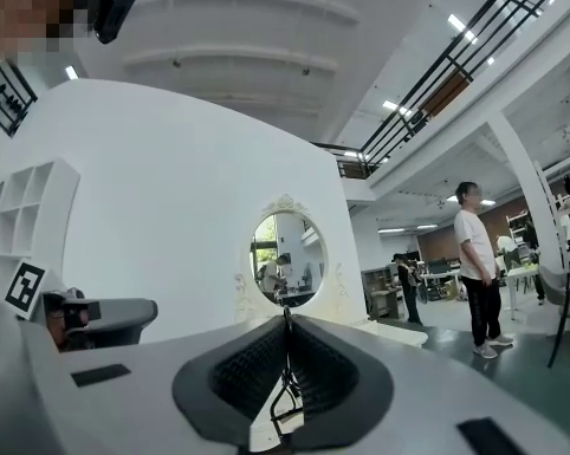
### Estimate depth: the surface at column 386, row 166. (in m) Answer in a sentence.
It's roughly 2.73 meters from the lens.

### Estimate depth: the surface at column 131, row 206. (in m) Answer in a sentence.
It's roughly 0.82 meters from the lens.

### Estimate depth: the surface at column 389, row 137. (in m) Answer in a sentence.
It's roughly 3.01 meters from the lens.

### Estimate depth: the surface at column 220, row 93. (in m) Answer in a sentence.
It's roughly 3.82 meters from the lens.

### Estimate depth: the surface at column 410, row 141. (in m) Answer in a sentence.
It's roughly 2.14 meters from the lens.

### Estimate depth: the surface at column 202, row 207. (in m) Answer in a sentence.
It's roughly 0.94 meters from the lens.

